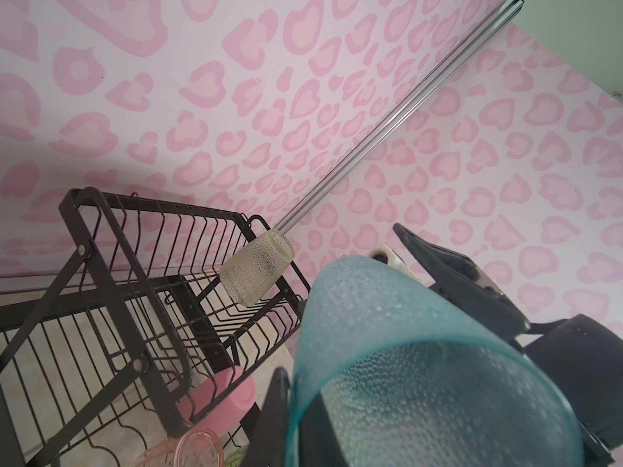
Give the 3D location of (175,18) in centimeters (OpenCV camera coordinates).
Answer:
(-14.4, -21.2, 26.5)

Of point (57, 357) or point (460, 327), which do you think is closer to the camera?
point (460, 327)

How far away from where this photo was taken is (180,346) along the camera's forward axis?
166mm

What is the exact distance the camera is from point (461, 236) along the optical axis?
2.253 feet

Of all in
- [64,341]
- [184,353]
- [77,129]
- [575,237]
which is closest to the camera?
[184,353]

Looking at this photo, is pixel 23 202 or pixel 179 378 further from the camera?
pixel 23 202

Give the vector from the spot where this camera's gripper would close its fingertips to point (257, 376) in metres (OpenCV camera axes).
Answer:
(-0.118, 0.255, 0.498)

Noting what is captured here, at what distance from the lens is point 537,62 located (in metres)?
0.652

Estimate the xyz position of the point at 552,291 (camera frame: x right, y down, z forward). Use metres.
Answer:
(0.532, 0.120, 0.626)

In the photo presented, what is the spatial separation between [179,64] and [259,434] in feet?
1.189

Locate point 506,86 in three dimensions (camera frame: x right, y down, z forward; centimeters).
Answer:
(46.6, -33.2, 66.9)

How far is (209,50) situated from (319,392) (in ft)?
1.209

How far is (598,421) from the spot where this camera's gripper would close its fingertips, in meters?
0.210

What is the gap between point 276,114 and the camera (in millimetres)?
463

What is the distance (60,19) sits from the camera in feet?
0.687

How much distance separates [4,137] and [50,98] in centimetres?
5.9

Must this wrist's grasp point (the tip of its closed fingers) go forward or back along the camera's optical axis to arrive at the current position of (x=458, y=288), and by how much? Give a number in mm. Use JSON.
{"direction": "forward", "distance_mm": 58}

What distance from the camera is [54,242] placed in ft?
1.166

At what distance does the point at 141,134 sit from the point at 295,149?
317 mm

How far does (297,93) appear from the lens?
46.1cm

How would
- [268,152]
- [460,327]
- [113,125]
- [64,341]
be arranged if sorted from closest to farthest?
[460,327], [113,125], [64,341], [268,152]

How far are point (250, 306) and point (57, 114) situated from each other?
12.13 inches

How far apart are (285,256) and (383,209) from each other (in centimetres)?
45.5

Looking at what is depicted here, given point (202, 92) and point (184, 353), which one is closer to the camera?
point (184, 353)

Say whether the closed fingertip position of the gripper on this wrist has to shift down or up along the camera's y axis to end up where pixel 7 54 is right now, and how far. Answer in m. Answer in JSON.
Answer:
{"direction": "up", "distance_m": 0.194}

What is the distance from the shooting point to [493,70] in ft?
2.225

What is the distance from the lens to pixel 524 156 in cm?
65.3
